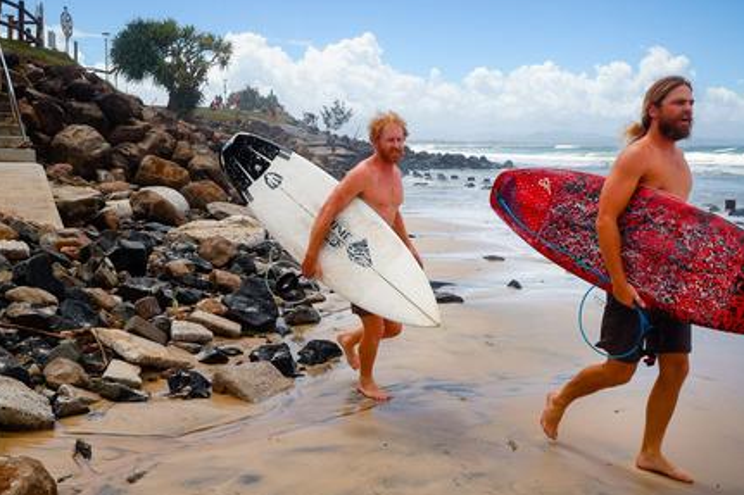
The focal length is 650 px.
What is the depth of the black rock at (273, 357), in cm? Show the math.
Opposite edges: (249, 354), (296, 375)
Actual size ≈ 40.5 cm
Size in pixels = sqrt((296 - 249)^2 + (375 - 354)^2) = 51 px
Distance from the camera = focal length * actual size / size in pixels = 650 * 40.5 / 51 = 516.2 cm
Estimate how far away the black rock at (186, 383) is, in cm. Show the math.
Opposite edges: (167, 384), (211, 384)
Actual size ≈ 29.9 cm
Size in pixels = 211 - 167 = 44 px
Distance from the camera = focal length * actual size / size in pixels = 650 * 29.9 / 44 = 441.7 cm
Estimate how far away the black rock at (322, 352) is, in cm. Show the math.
Opposite edges: (297, 359), (342, 351)
Actual size ≈ 37.5 cm
Size in pixels = sqrt((342 - 297)^2 + (359 - 351)^2) = 46 px
Distance from the camera = focal length * actual size / size in pixels = 650 * 37.5 / 46 = 529.9 cm
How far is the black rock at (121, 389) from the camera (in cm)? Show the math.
Opposite edges: (87, 383), (146, 400)
Actual size ≈ 39.1 cm
Size in pixels = sqrt((146 - 87)^2 + (400 - 383)^2) = 61 px
Distance from the camera = focal length * actual size / size in pixels = 650 * 39.1 / 61 = 416.6 cm
